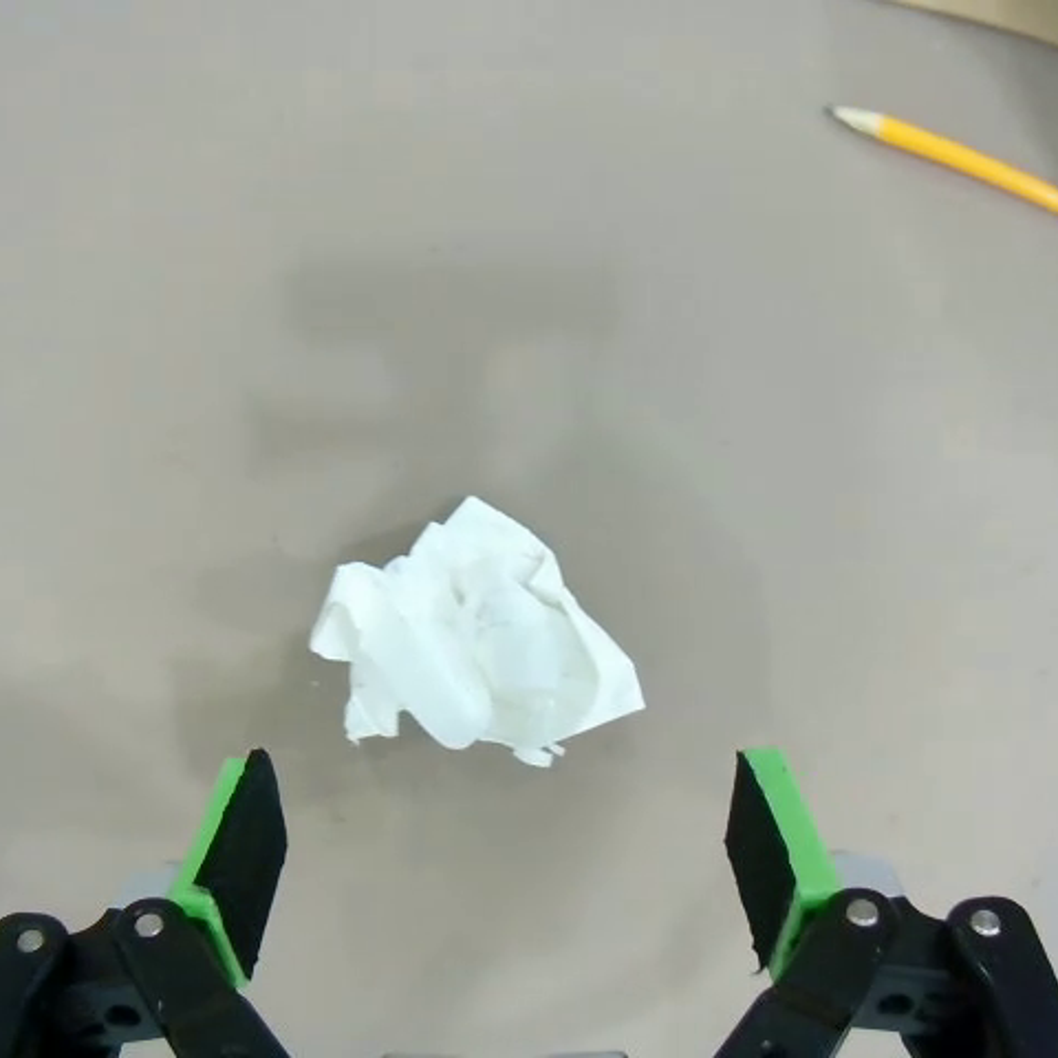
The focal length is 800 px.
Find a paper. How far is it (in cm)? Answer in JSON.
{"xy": [466, 638], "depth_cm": 17.3}
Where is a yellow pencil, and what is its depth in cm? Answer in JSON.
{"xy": [878, 126], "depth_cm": 18.5}
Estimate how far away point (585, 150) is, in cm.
18.3
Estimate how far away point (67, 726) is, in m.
0.19
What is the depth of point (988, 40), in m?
0.19
